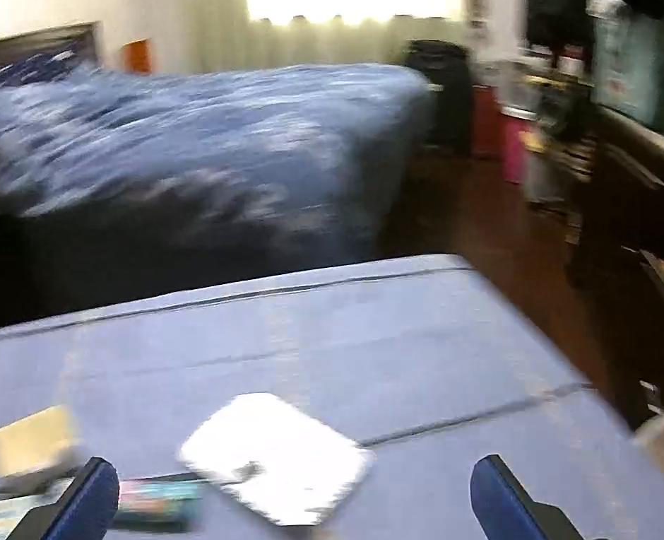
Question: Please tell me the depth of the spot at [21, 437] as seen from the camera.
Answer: Roughly 0.181 m.

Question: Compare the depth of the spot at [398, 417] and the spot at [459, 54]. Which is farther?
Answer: The spot at [459, 54].

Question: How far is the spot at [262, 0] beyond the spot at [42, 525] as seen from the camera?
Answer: Roughly 2.642 m.

